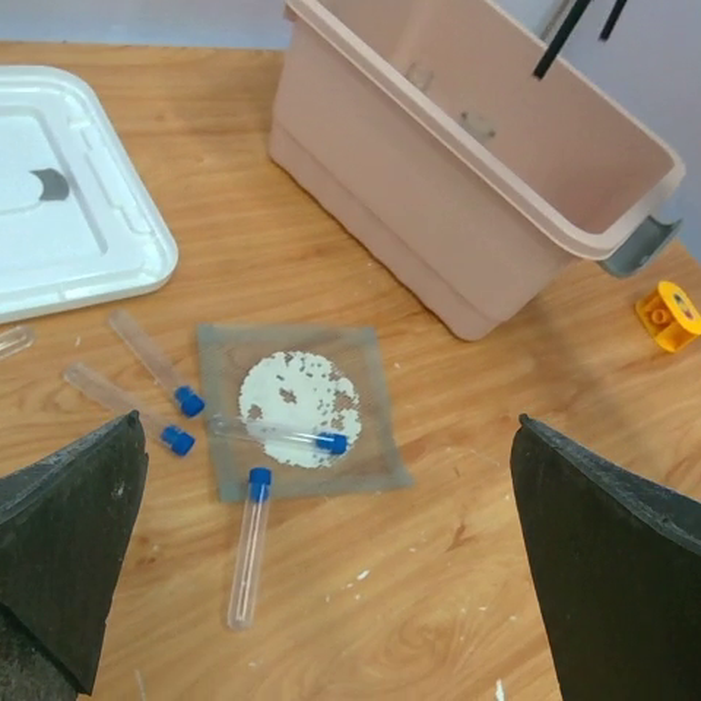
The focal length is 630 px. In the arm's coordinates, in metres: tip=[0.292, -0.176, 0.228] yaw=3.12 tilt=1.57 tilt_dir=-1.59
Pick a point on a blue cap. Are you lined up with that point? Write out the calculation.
Blue cap: pixel (175, 438)
Spot straight below the gripper: (178, 649)
Error right in the picture ≈ -0.021 m
Error up in the picture ≈ 0.108 m
Picture right, in the arm's axes = (cos(yaw), sin(yaw)) = (cos(3.12), sin(3.12)) = (-1.000, 0.022)
Picture up, in the arm's axes = (-sin(yaw), cos(yaw)) = (-0.022, -1.000)
Move = error right · picture right + error up · picture up = -0.021 · (-1.000, 0.022) + 0.108 · (-0.022, -1.000) = (0.019, -0.108) m
New position = tip + move = (0.292, -0.176) + (0.019, -0.108) = (0.311, -0.284) m
Distance to move = √(0.019² + (-0.108)²) = 0.110 m
Lined up (within 0.02 m)? 0.110 ≥ 0.02, so no
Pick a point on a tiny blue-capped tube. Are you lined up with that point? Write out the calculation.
Tiny blue-capped tube: pixel (81, 376)
Spot straight below the gripper: (178, 649)
Error right in the picture ≈ -0.080 m
Error up in the picture ≈ 0.136 m
Picture right, in the arm's axes = (cos(yaw), sin(yaw)) = (cos(3.12), sin(3.12)) = (-1.000, 0.022)
Picture up, in the arm's axes = (-sin(yaw), cos(yaw)) = (-0.022, -1.000)
Move = error right · picture right + error up · picture up = -0.080 · (-1.000, 0.022) + 0.136 · (-0.022, -1.000) = (0.077, -0.138) m
New position = tip + move = (0.292, -0.176) + (0.077, -0.138) = (0.369, -0.314) m
Distance to move = √(0.077² + (-0.138)²) = 0.158 m
Lined up (within 0.02 m)? 0.158 ≥ 0.02, so no
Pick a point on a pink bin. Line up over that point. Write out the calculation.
Pink bin: pixel (489, 174)
Spot straight below the gripper: (178, 649)
Error right in the picture ≈ 0.127 m
Error up in the picture ≈ 0.252 m
Picture right, in the arm's axes = (cos(yaw), sin(yaw)) = (cos(3.12), sin(3.12)) = (-1.000, 0.022)
Picture up, in the arm's axes = (-sin(yaw), cos(yaw)) = (-0.022, -1.000)
Move = error right · picture right + error up · picture up = 0.127 · (-1.000, 0.022) + 0.252 · (-0.022, -1.000) = (-0.133, -0.249) m
New position = tip + move = (0.292, -0.176) + (-0.133, -0.249) = (0.159, -0.425) m
Distance to move = √((-0.133)² + (-0.249)²) = 0.282 m
Lined up already (within 0.02 m)? 0.282 ≥ 0.02, so no
